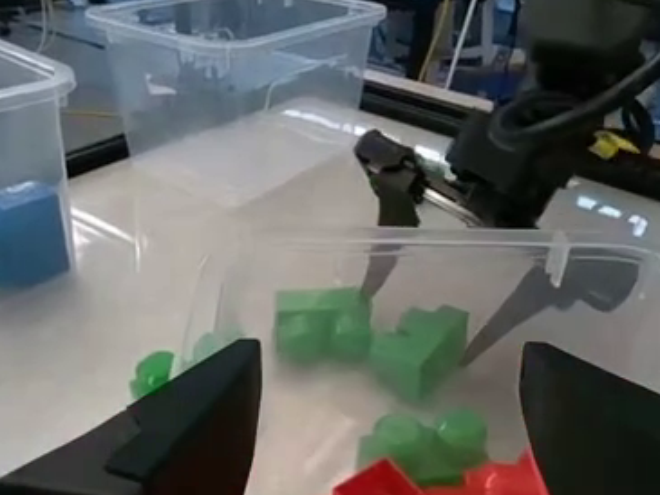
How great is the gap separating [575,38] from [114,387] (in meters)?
0.312

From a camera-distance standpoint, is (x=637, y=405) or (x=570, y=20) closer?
(x=637, y=405)

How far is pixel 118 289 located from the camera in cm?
42.6

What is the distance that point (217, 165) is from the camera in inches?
20.71

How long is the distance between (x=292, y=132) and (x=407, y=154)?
221 millimetres

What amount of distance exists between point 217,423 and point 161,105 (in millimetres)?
483

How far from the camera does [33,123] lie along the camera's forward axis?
357 millimetres

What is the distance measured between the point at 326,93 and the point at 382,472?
409 mm

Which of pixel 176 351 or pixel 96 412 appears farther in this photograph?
pixel 176 351

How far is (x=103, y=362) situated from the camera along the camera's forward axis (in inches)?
14.26

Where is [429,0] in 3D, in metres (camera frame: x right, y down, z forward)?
(0.356, -0.886, 2.134)

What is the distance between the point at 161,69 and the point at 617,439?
1.596ft

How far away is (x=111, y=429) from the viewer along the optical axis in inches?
2.74

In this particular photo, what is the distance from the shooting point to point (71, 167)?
1.886 ft

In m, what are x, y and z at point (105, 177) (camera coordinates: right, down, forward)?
(-0.221, -0.068, 0.575)

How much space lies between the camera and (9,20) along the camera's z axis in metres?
4.086

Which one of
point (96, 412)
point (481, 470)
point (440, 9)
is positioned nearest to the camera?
point (481, 470)

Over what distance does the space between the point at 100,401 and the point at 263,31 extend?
497 mm

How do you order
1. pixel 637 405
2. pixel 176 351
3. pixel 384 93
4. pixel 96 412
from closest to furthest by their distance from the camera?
1. pixel 637 405
2. pixel 96 412
3. pixel 176 351
4. pixel 384 93

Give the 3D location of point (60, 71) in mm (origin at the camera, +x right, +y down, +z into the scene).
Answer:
(-172, -112, 372)

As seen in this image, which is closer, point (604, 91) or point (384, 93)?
point (604, 91)

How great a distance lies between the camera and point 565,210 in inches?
22.76

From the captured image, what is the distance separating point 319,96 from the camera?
0.576 m
